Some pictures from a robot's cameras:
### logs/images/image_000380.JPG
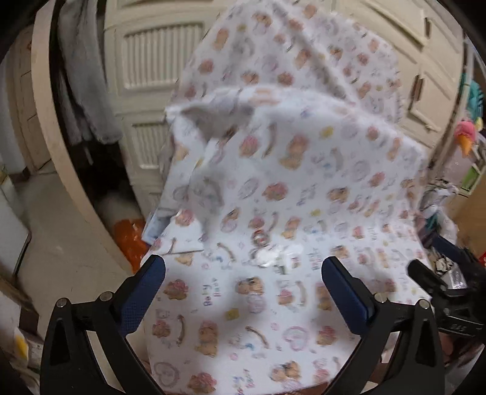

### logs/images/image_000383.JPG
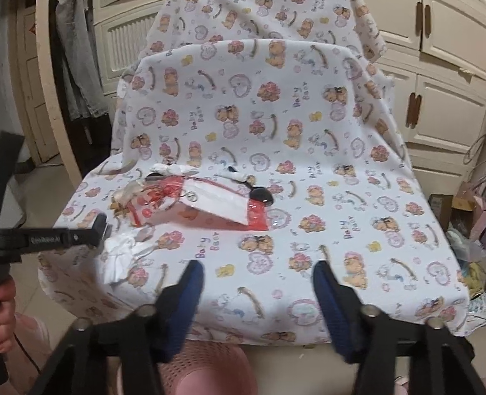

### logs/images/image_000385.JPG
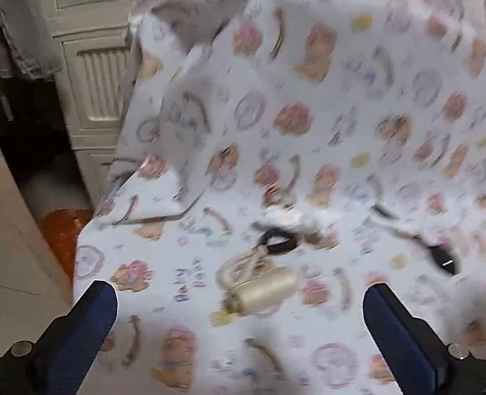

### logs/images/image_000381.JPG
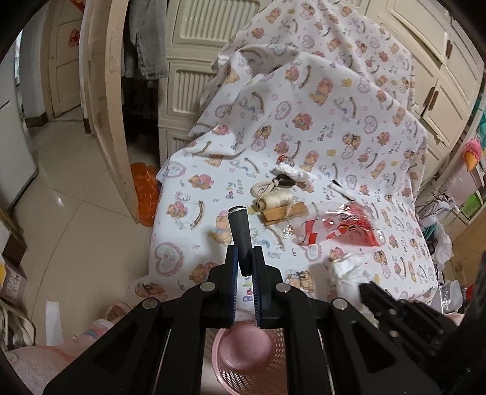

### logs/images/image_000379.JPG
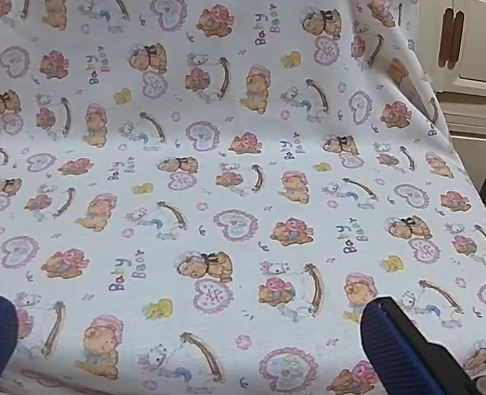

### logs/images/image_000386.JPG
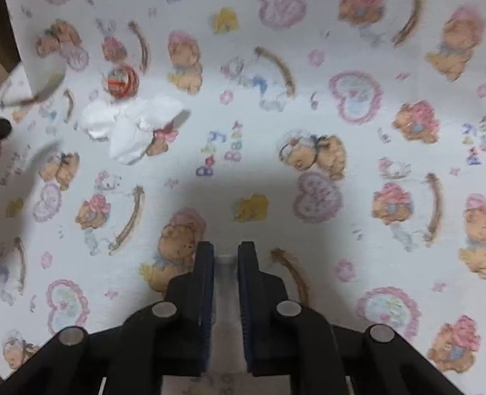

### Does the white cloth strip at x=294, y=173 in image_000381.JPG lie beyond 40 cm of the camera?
No.

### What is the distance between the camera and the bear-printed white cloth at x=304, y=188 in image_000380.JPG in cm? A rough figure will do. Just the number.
24

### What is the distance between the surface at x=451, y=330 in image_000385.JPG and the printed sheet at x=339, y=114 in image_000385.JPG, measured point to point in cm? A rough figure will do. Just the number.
22

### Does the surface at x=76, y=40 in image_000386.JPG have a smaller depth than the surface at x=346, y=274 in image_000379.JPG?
Yes.

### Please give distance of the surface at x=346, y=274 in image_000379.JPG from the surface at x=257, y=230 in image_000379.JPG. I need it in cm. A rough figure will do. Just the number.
8

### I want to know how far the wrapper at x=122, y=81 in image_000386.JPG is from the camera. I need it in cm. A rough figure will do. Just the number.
20

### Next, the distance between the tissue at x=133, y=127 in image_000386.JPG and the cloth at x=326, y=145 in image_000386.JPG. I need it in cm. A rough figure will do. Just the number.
11

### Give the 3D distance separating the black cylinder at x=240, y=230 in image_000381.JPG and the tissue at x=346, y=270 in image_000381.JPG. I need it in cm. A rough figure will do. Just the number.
11

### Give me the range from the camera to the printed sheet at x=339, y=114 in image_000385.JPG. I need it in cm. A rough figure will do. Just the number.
25

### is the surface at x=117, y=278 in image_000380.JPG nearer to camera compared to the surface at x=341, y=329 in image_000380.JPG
No.

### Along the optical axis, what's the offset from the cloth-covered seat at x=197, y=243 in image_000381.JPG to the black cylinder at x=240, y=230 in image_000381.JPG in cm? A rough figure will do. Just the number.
-6

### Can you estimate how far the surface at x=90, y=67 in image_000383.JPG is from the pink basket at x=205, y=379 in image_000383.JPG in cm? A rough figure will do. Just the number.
89

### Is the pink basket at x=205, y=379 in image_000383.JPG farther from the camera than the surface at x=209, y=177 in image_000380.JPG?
Yes.

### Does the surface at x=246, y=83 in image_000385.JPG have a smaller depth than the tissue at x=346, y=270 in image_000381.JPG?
No.

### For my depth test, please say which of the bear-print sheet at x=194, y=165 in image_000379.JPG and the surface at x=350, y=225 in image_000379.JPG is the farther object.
bear-print sheet at x=194, y=165 in image_000379.JPG

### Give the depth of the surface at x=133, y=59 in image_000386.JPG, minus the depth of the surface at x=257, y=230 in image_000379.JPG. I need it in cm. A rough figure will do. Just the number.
-12

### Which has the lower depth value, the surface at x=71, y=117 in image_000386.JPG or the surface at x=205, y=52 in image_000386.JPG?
surface at x=205, y=52 in image_000386.JPG

